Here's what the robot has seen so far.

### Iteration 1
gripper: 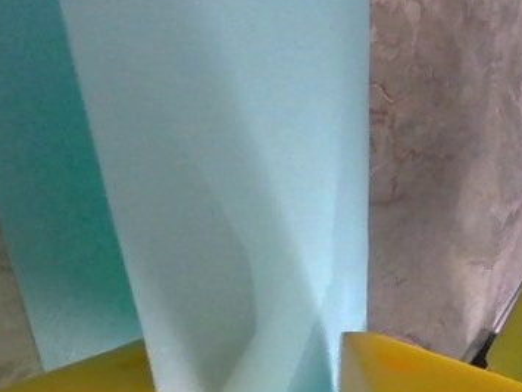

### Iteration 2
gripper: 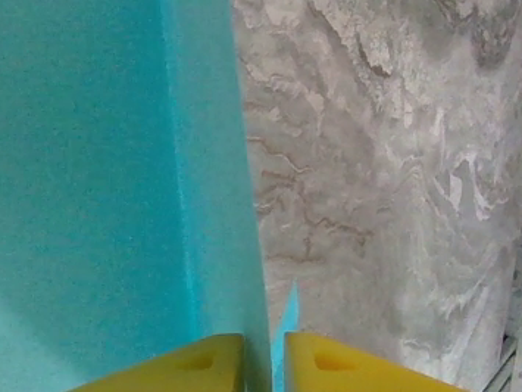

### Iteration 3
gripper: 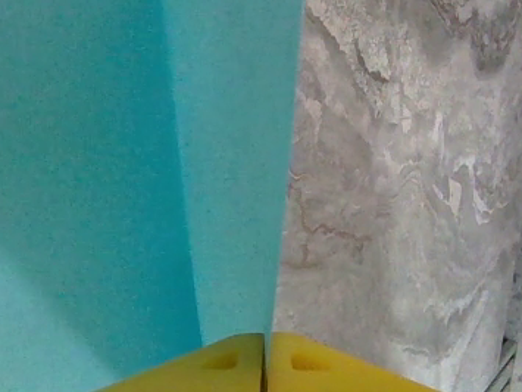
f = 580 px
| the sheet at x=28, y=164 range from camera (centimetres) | 12 |
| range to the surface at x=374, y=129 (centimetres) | 27 |
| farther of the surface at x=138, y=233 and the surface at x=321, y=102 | surface at x=321, y=102 |
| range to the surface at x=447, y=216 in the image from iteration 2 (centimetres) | 38 |
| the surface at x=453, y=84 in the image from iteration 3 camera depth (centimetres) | 34 |
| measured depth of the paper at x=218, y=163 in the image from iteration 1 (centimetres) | 8 |
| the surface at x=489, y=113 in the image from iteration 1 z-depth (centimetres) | 28 |
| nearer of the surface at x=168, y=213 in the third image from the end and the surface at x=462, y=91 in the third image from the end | surface at x=168, y=213 in the third image from the end |
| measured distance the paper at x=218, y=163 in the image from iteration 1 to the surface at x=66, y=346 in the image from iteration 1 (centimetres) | 4 |
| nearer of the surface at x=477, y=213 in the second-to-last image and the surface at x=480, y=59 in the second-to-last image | surface at x=480, y=59 in the second-to-last image |
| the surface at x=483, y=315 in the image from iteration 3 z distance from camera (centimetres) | 51 |
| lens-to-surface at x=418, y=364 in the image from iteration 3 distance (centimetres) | 39 |
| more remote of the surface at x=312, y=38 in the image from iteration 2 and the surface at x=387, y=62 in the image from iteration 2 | surface at x=387, y=62 in the image from iteration 2 |
